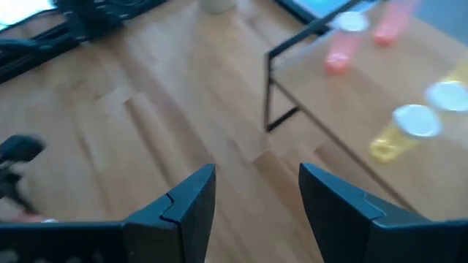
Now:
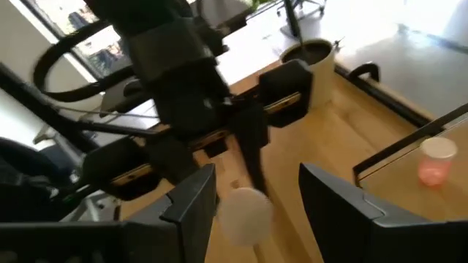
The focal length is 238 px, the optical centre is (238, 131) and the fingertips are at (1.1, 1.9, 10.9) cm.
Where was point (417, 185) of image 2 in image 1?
[325, 71]
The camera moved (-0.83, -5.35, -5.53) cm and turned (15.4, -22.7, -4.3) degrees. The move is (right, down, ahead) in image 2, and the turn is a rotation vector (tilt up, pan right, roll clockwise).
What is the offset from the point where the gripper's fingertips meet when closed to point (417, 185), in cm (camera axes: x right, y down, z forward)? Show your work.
Same point in image 1: (325, 71)
Lens distortion: small
With the camera's turn undone = (325, 71) rotated by (-15.4, 22.7, 4.3) degrees = (456, 142)
Parallax in y = 142 − 185 = -43 px
Pixels from centre = 142 − 131 = 11 px
Depth = (focal length × move down − pixels from centre × move ahead) ÷ parallax = (238 × (-5.35) − 11 × (-5.53)) ÷ (-43) = (-1273.3 − (-60.83)) ÷ (-43) = -1212.47 ÷ (-43) = 28.2 cm
Right of the camera ≈ 21.6 cm
Down from the camera ≈ 6.4 cm
From the fingertips = (right, down, depth) − fingertips = (21.6, 6.4, 28.2) − (1.1, 1.9, 10.9) = (20.5, 4.5, 17.3) cm
Is that point where the fingertips would close? no
